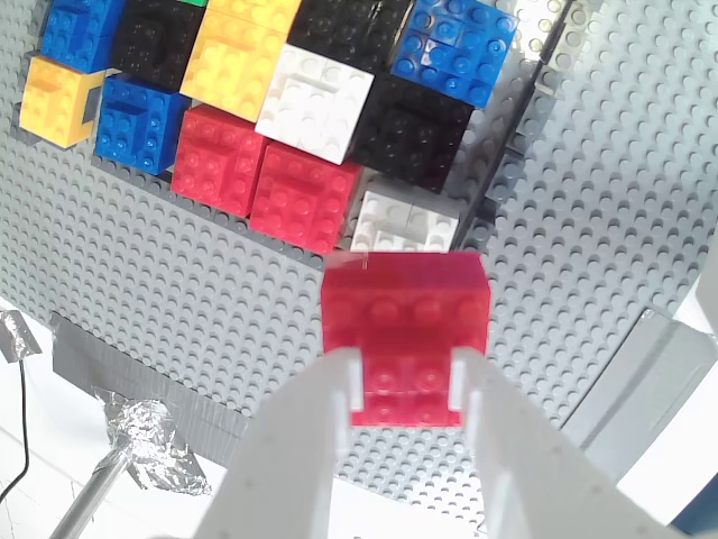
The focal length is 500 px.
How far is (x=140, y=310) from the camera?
0.800 feet

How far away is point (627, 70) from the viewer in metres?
0.17

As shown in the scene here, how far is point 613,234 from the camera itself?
0.646ft

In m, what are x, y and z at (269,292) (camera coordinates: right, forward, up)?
(-0.059, 0.229, -0.027)

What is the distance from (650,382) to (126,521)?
398 mm

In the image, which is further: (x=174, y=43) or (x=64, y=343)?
(x=64, y=343)

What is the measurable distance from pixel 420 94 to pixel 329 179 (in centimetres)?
4.5

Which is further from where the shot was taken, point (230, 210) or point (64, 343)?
point (64, 343)

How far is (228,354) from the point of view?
245 mm

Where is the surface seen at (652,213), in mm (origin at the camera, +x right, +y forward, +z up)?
(110, 193, 9)

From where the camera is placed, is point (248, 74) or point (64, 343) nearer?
point (248, 74)

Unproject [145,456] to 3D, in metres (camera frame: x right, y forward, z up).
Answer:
(-0.167, 0.282, -0.148)

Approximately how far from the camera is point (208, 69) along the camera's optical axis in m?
0.17

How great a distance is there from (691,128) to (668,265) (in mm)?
62

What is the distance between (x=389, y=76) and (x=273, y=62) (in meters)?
0.04

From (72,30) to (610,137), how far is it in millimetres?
225

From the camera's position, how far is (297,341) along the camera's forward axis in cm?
23.6

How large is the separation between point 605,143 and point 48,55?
0.24m

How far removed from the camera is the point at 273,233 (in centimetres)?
19.2

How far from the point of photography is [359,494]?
0.896 ft

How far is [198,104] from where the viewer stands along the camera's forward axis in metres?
0.19
